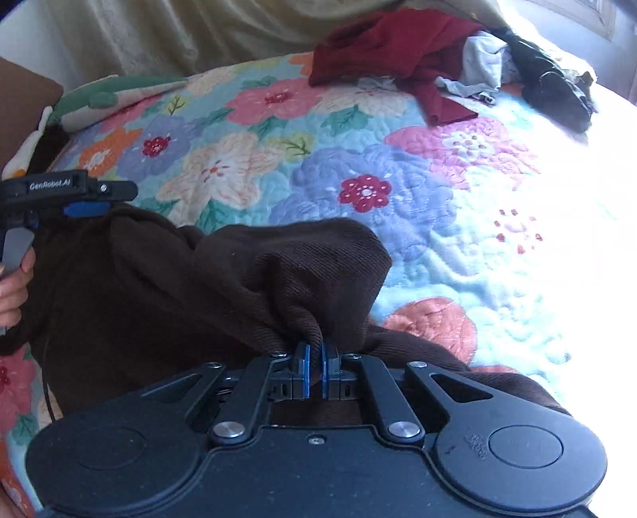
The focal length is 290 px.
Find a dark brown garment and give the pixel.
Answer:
(167, 295)

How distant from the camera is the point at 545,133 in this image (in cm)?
27.2

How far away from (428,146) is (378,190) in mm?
94

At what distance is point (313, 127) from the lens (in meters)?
0.333

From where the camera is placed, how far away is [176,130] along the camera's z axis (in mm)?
395

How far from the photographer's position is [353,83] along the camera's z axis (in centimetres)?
38.5

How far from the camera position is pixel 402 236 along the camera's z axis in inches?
9.20

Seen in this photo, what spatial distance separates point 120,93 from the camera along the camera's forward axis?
0.425 meters

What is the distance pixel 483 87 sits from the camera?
0.322 meters

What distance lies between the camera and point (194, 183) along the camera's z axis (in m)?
0.316

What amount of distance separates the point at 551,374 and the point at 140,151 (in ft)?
1.825

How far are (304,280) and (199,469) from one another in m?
0.090

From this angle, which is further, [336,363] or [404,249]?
[404,249]

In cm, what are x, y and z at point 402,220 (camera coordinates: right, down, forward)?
(7.3, -4.8, 24.1)

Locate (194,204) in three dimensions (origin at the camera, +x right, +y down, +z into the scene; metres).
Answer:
(-0.130, -0.077, 0.294)

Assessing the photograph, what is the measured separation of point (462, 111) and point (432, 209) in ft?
0.616

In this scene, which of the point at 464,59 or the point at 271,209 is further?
the point at 464,59

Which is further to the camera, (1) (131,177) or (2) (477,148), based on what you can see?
(1) (131,177)
